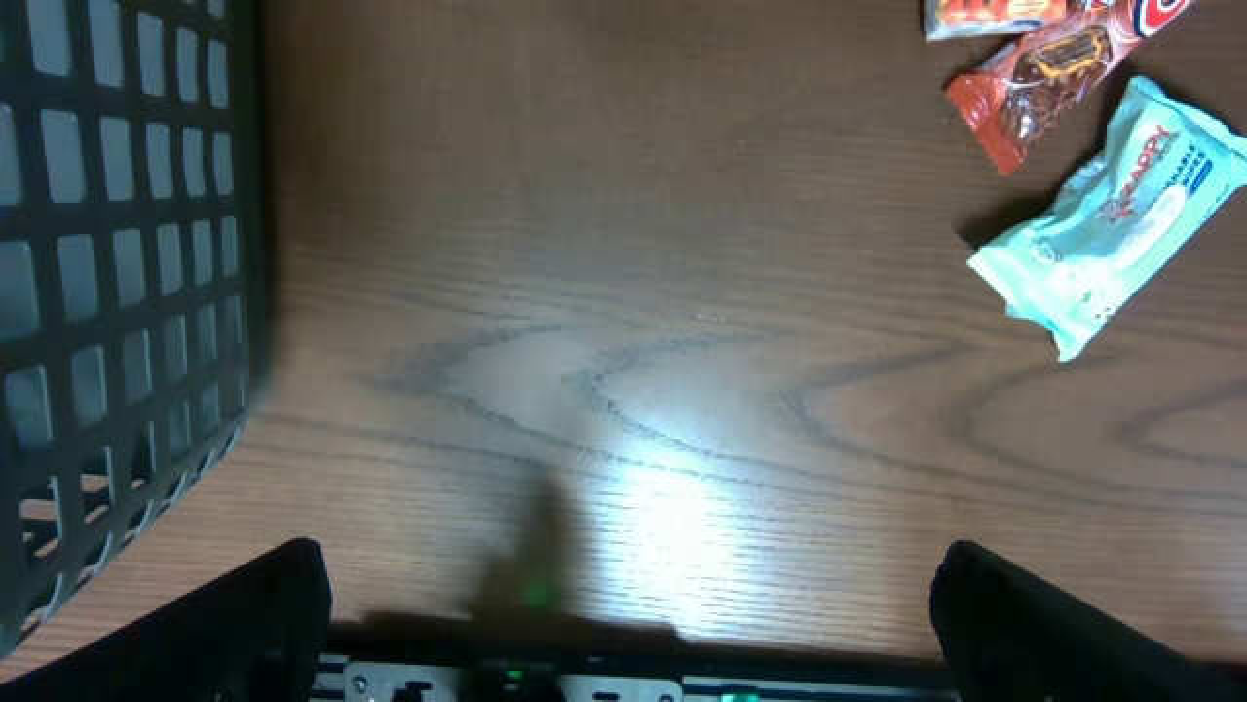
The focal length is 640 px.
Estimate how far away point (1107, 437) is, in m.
0.351
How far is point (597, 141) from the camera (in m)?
0.320
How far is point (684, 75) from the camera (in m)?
0.311
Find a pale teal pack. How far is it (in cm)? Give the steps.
Location: (1076, 260)
Edge pixels: (1073, 177), (1165, 261)
Span in the image = sqrt((1165 - 1073)**2 + (261 - 177)**2) = 125 px
Real span ~ 5.6 cm
Depth = focal length * real span / span in the image = 640 * 5.6 / 125 = 28.7 cm
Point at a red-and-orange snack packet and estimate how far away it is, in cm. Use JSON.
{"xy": [1010, 98], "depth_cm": 29.4}
